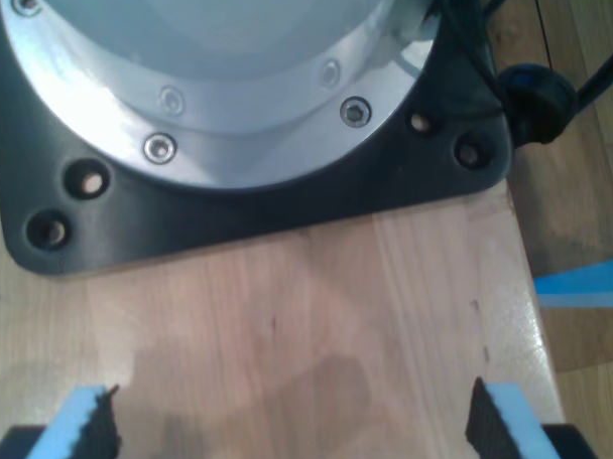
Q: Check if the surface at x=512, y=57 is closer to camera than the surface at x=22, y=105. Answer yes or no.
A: no
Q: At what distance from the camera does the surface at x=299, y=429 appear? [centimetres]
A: around 17.7cm
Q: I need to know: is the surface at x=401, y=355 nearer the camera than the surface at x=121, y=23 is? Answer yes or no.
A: no
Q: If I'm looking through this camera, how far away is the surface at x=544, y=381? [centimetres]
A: around 18.3cm
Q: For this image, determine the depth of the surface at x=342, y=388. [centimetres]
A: around 17.9cm
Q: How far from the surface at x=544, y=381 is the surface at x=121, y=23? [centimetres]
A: around 15.6cm
